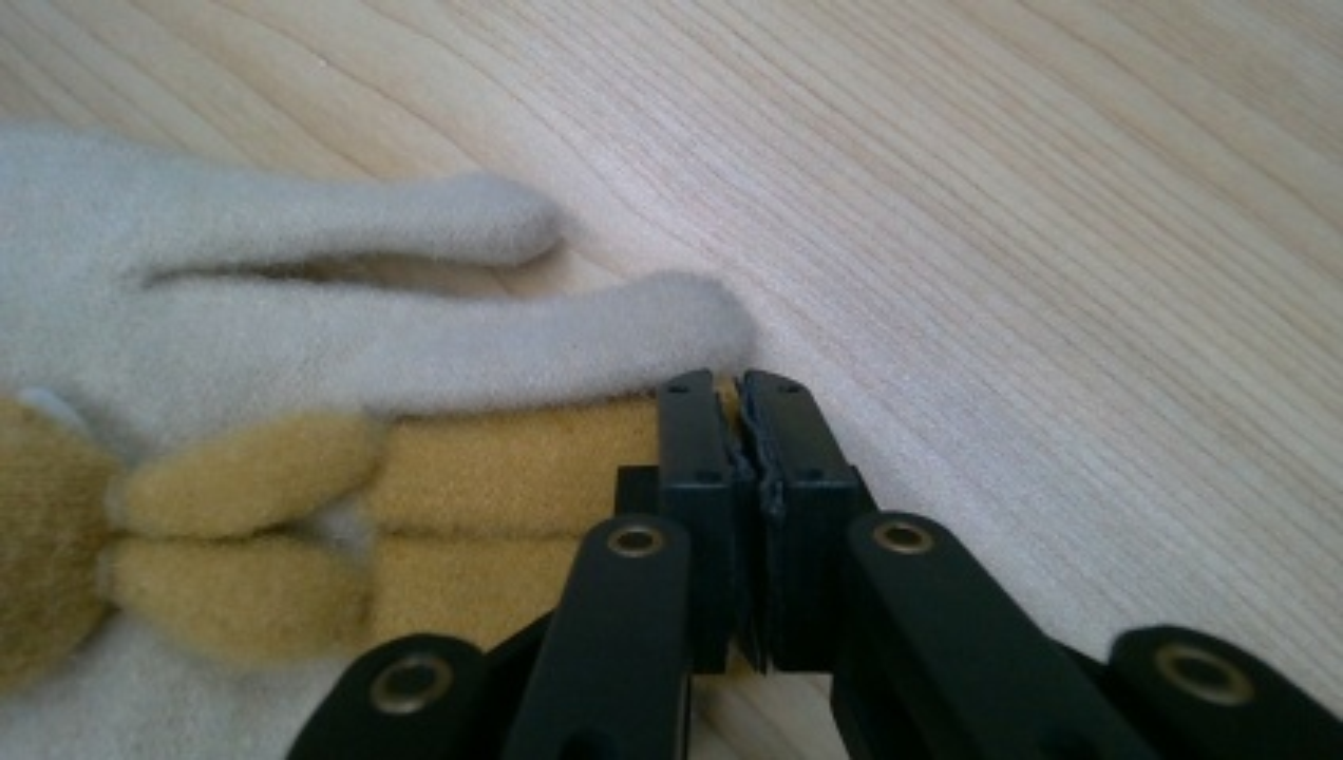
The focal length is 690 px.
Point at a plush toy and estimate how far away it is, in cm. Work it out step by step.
Location: (185, 539)
Endpoints: (327, 413), (327, 650)
Size in the image = 650 - 413 = 237 px
Real size: about 3.1 cm
Depth = focal length * real size / size in the image = 690 * 3.1 / 237 = 9.0 cm
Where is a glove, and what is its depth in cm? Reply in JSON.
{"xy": [188, 346], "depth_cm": 10.0}
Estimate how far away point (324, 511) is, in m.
0.096
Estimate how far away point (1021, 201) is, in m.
0.131
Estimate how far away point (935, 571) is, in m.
0.064
